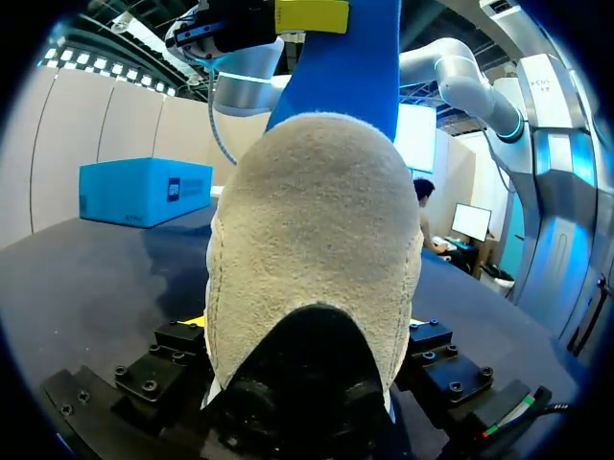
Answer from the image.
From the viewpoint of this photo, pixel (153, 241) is 26.2 cm away.
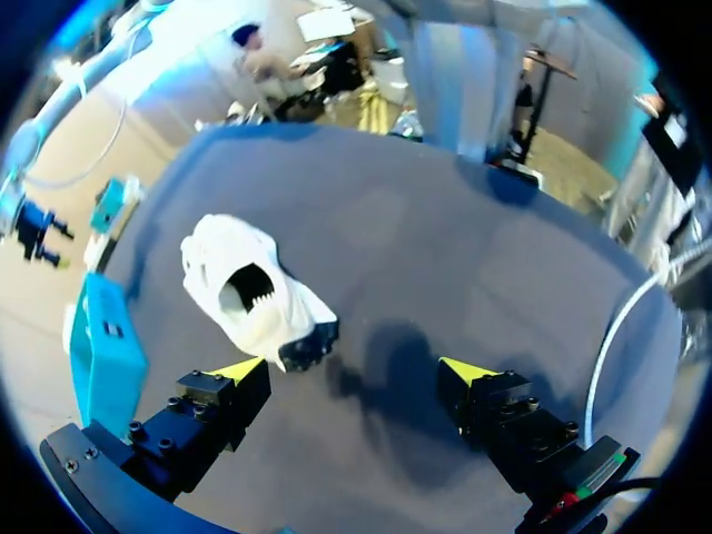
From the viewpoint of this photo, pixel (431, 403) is 21.5 cm away.
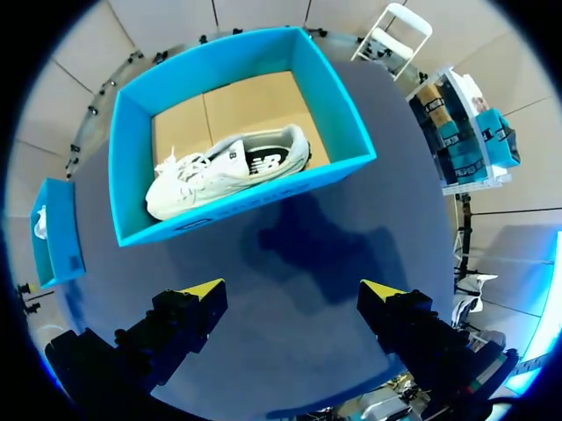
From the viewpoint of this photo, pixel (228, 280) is 32.1 cm away.
